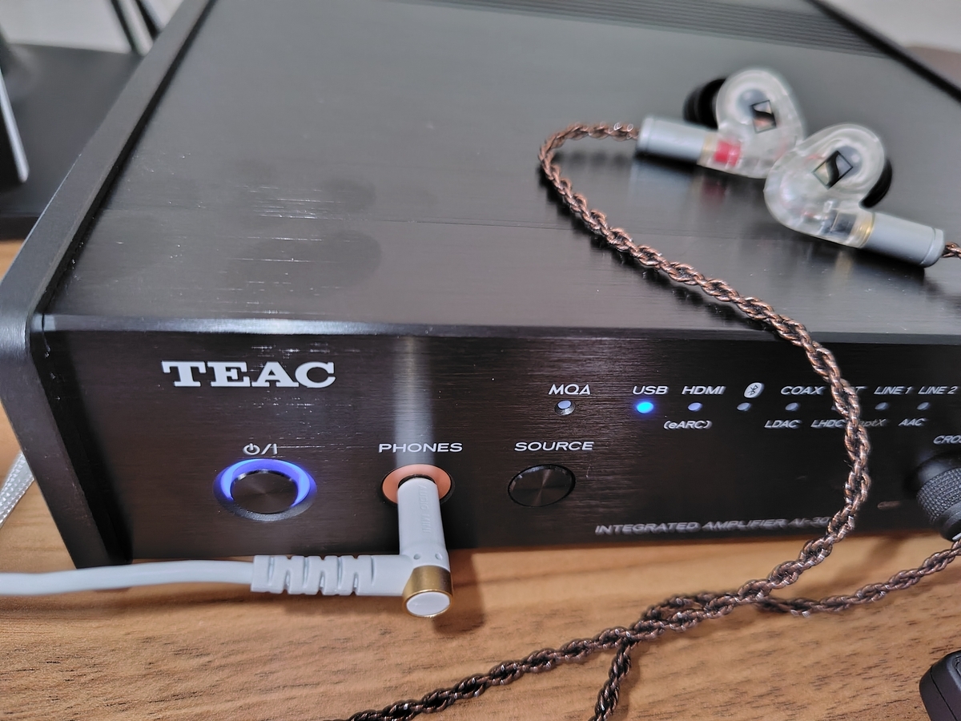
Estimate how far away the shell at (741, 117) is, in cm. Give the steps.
Edges: (637, 149), (782, 78)
Real size: about 3.3 cm
Size in the image = sqrt((782 - 637)^2 + (149 - 78)^2) = 161 px
Focal length: about 640 px
Depth = focal length * real size / size in the image = 640 * 3.3 / 161 = 13.1 cm
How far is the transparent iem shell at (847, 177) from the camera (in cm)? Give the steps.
Edges: (764, 184), (944, 236)
Real size: about 3.4 cm
Size in the image = sqrt((944 - 764)^2 + (236 - 184)^2) = 187 px
Depth = focal length * real size / size in the image = 640 * 3.4 / 187 = 11.6 cm
